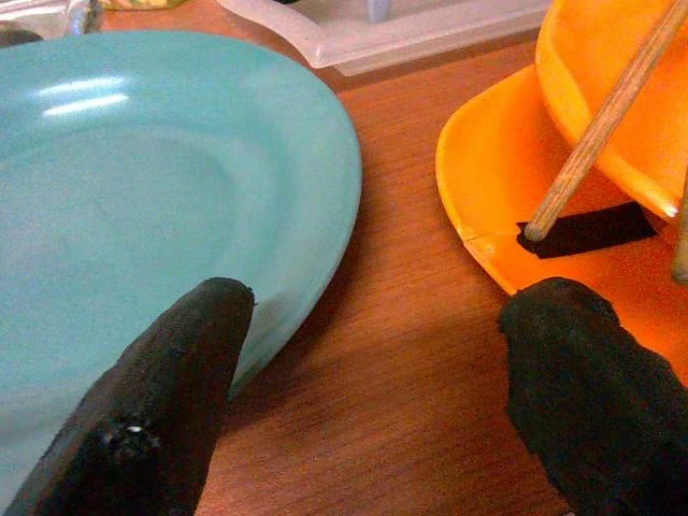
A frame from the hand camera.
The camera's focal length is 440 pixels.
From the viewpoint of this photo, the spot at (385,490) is 112mm away.
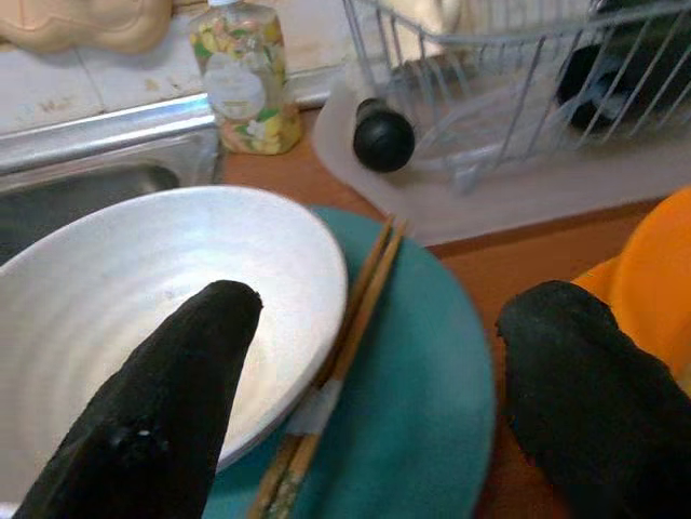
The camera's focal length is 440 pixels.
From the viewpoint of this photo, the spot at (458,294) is 204mm away.
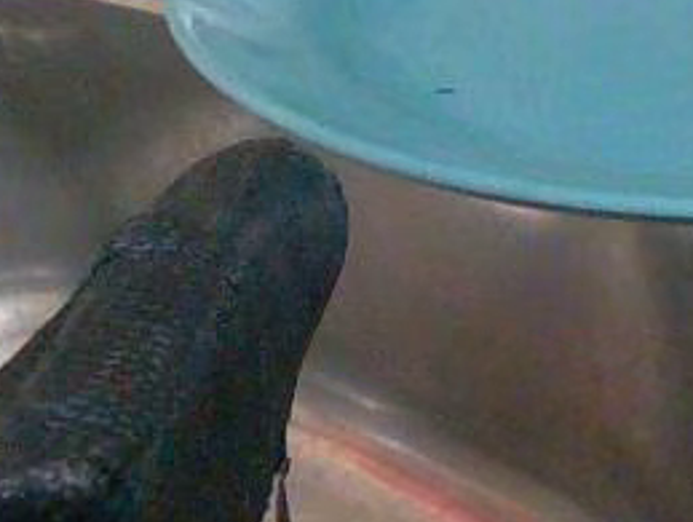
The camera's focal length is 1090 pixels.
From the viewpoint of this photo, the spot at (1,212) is 415mm away.
